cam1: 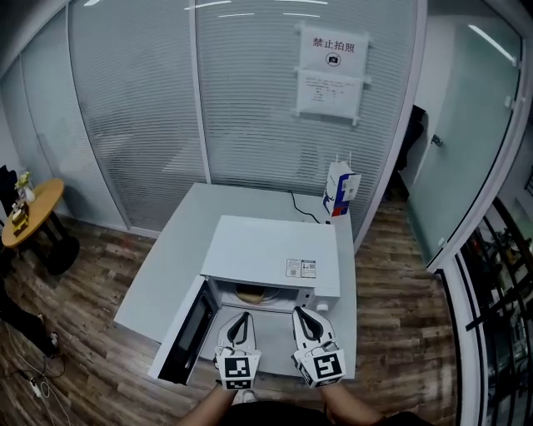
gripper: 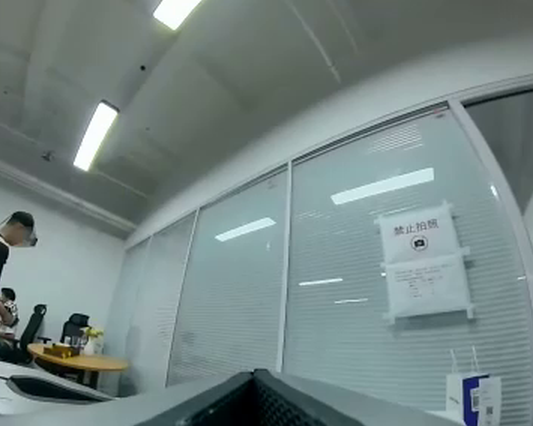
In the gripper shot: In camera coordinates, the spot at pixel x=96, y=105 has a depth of 2.52m.
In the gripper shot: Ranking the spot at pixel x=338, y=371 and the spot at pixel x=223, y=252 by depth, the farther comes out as the spot at pixel x=223, y=252.
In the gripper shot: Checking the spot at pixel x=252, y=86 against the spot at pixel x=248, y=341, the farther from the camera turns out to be the spot at pixel x=252, y=86.
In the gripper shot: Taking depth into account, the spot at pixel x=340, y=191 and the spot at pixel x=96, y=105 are 3.18m apart.
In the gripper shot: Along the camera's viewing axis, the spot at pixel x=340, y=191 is 1.24m out.
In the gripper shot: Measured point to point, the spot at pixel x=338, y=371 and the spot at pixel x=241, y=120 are 2.56m apart.
